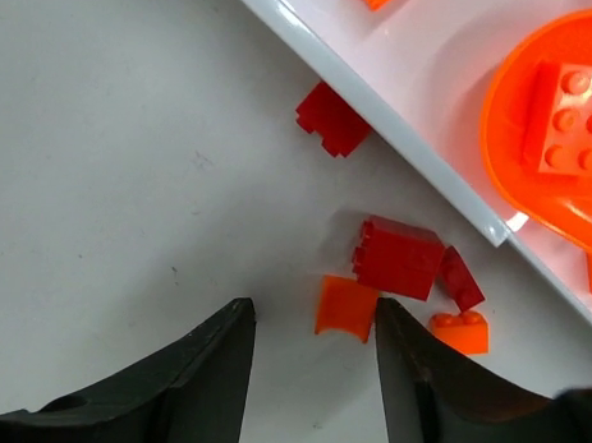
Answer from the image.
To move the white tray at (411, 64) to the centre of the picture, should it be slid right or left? left
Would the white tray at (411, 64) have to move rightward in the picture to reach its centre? no
